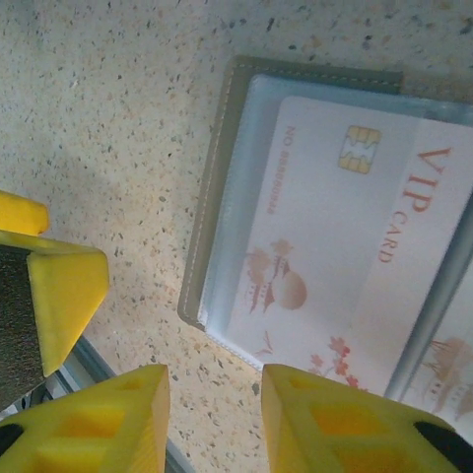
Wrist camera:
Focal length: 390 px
For the next grasp on the whitish card at <356, 227>, shift left or shift right? Tell me briefly.
Right, as far as I can tell.
Fingertips: closer than 20 cm to the card holder at <223, 197>?
Yes.
Tell me the up/down offset of the whitish card at <356, 227> relative to the end effector's line of sight in the wrist image. Tell me briefly.
I'd say 2.9 cm up.
What forward distance along the gripper's pointing direction separates the fingertips from the whitish card at <356, 227>? Tell me briefly.
2.9 cm or so.
